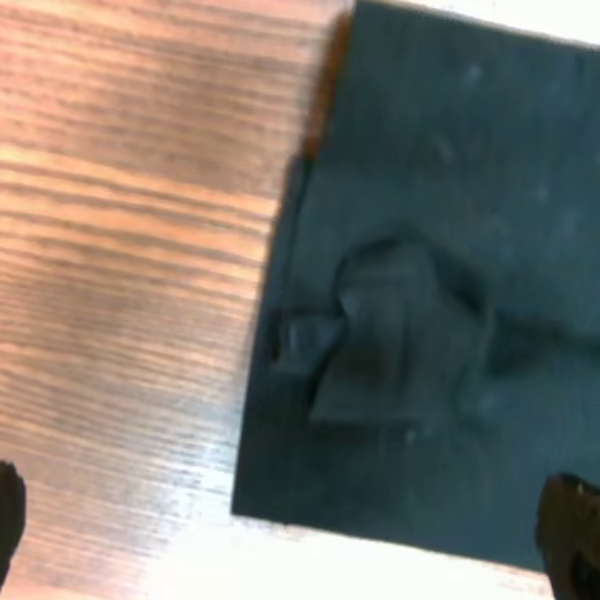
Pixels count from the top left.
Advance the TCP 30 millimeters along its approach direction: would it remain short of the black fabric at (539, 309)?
yes
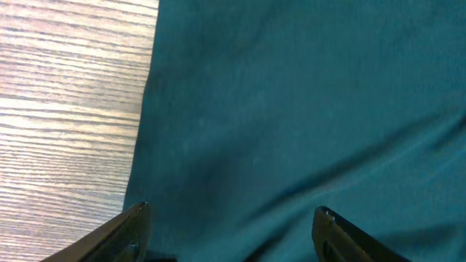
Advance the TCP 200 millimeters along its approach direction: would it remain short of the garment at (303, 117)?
no
